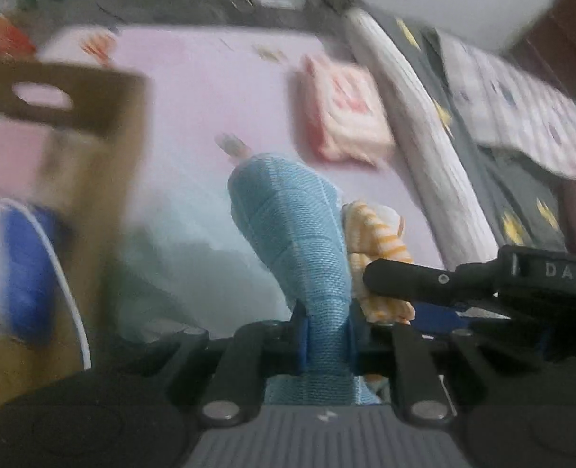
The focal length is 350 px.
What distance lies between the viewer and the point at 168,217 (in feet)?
1.231

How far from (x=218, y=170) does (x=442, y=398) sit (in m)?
0.395

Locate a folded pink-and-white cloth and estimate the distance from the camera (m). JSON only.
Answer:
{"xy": [346, 110], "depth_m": 0.469}

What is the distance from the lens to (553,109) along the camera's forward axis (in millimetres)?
706

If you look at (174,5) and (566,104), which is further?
(174,5)

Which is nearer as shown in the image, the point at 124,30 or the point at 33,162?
the point at 33,162

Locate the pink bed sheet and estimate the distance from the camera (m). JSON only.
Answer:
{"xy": [190, 101], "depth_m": 0.455}

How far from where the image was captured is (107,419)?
5.5 centimetres

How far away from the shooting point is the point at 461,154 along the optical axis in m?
0.491

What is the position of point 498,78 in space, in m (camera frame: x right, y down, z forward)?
(0.446, -0.337, 0.610)

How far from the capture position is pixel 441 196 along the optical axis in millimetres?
451

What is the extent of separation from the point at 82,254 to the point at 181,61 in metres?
0.386

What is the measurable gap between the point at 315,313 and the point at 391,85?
0.489m

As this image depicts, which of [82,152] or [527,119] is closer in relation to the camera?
[82,152]

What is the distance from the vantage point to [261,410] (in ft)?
0.207

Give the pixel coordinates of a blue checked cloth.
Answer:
[294,233]

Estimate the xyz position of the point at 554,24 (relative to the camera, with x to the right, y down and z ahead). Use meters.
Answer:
(1.996, -1.623, 1.774)

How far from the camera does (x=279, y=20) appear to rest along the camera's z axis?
1430mm

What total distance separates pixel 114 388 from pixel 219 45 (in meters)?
0.581

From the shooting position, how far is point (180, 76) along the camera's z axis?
47.0 cm
